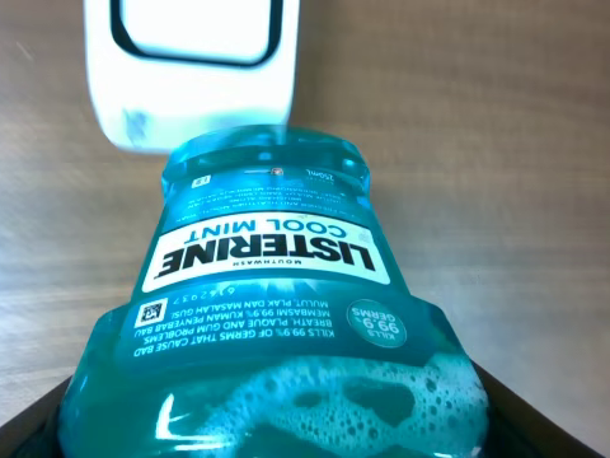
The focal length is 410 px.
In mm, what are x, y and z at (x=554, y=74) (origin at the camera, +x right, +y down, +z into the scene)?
(189, -117, 322)

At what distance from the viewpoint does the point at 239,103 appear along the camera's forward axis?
0.19 meters

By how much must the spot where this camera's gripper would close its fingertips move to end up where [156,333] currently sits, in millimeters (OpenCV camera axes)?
(-19, -16, -27)

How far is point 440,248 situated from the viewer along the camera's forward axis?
0.925 ft

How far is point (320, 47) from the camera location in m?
0.27

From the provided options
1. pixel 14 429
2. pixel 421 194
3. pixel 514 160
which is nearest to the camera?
pixel 14 429

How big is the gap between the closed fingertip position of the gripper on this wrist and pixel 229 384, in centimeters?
3.8

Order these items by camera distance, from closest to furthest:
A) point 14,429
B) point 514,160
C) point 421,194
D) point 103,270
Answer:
1. point 14,429
2. point 103,270
3. point 421,194
4. point 514,160

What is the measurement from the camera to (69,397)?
0.07 meters

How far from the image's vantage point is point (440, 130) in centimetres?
28.8

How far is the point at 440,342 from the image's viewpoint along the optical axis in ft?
0.24

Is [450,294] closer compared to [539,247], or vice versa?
[450,294]

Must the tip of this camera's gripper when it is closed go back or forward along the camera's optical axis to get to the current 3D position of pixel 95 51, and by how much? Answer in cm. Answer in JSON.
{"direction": "forward", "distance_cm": 7.2}

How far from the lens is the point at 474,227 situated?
29.1 centimetres

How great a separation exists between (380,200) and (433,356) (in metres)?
0.21

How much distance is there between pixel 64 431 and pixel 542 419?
0.08m

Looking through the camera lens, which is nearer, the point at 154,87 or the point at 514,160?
the point at 154,87

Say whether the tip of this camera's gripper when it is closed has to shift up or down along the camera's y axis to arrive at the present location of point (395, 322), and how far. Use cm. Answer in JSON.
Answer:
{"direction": "up", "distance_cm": 1.8}

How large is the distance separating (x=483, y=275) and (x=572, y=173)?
0.11m

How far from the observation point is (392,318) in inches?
2.90

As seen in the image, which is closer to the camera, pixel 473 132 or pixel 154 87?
pixel 154 87

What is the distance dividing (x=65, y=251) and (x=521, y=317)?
0.30m

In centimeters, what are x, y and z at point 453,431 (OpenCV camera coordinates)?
(2.2, 3.0, 6.2)

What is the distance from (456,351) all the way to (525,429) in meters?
0.02

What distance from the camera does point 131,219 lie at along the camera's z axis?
226mm

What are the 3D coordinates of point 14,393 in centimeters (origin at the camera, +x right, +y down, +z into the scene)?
(-15.0, 8.5, 20.3)

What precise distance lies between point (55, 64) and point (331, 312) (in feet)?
0.76
